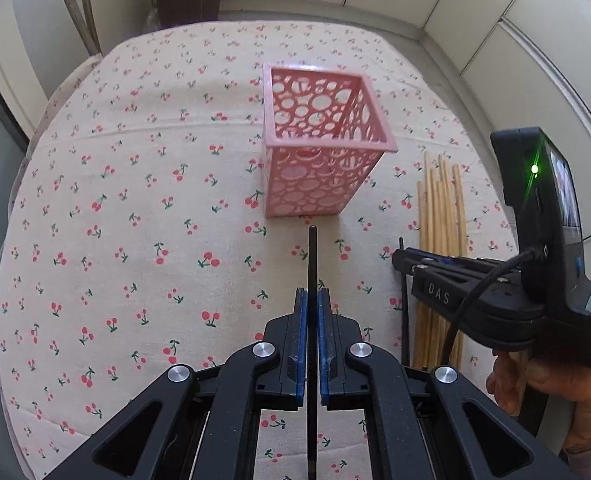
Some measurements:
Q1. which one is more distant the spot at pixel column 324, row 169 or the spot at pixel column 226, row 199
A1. spot at pixel column 226, row 199

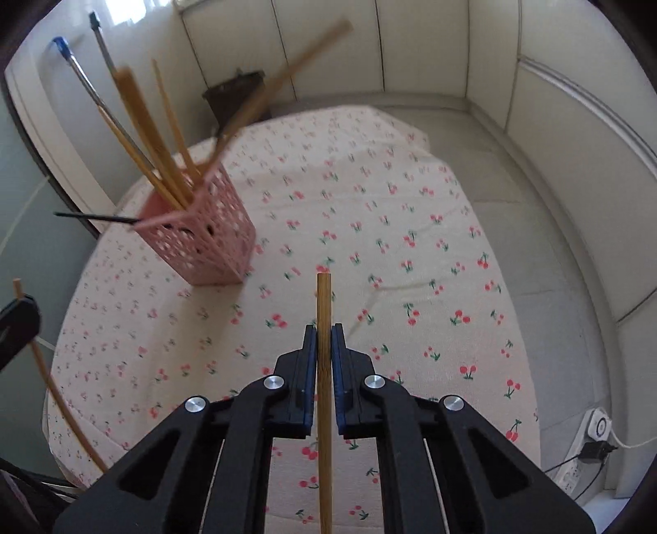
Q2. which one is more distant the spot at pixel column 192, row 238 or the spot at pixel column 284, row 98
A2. spot at pixel column 284, row 98

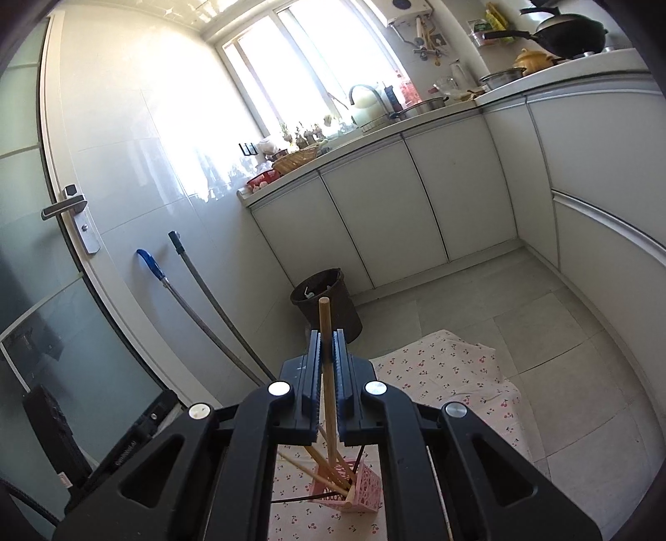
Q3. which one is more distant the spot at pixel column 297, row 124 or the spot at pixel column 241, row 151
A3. spot at pixel column 297, row 124

